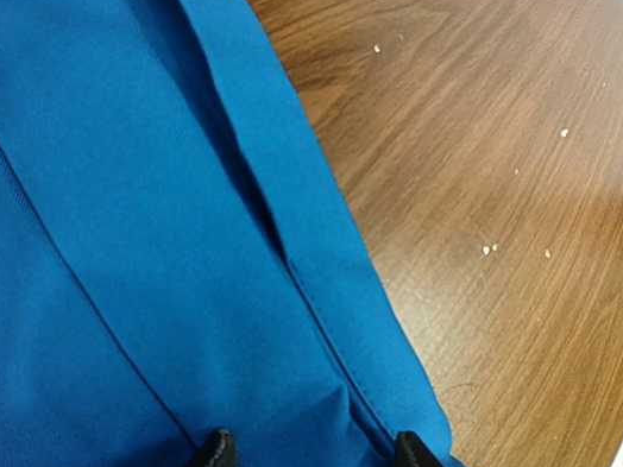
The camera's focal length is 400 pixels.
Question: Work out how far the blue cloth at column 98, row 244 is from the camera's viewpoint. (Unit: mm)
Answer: 92

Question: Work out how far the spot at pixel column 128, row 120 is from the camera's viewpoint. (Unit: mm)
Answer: 99

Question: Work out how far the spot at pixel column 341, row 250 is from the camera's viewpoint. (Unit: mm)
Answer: 119

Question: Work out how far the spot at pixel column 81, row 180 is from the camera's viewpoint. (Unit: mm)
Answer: 92

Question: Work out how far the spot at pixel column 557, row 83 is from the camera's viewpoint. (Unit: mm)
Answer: 197

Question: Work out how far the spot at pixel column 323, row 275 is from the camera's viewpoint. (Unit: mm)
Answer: 114

